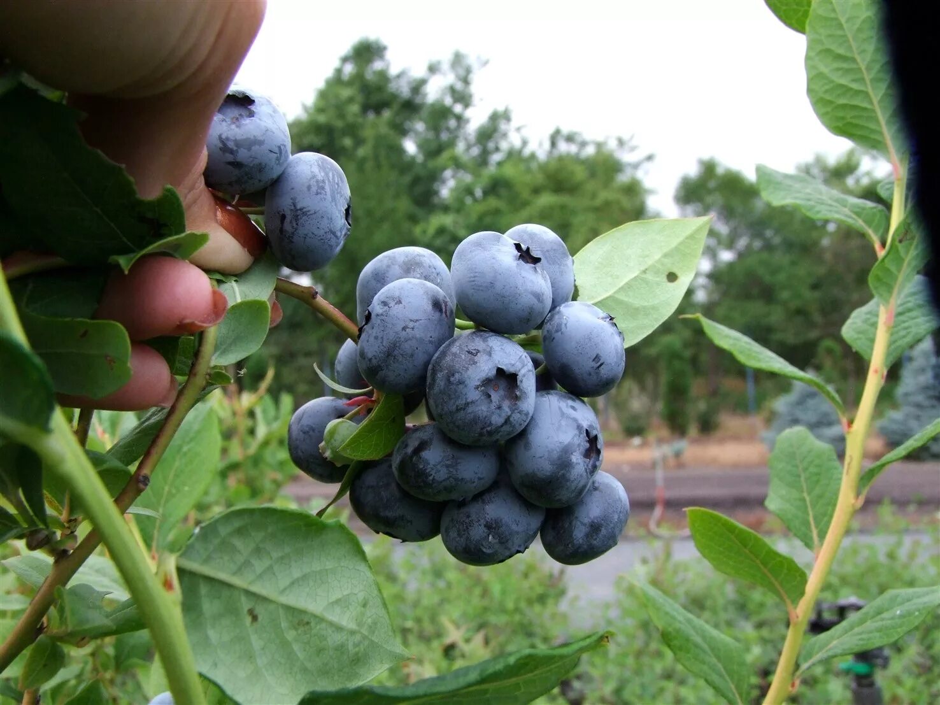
gripper aperture needed for the cluster of blueberry at (460, 379)? Roughly is fine.
Looks like 5 cm.
If I drew a straight line from the green foliage at (640, 272) to the blueberry at (403, 335), how long would it be? Roughly is fine.
Around 5 cm, point to point.
what is distance of the green leaf at (762, 357) to the camera
Roughly is fine.
27 cm, roughly.
length the cluster of blueberry at (460, 379) please
Roughly is fine.
I'd guess 9 cm.
So which is further, the blueberry at (403, 335) or the green foliage at (640, 272)?
The green foliage is deeper.
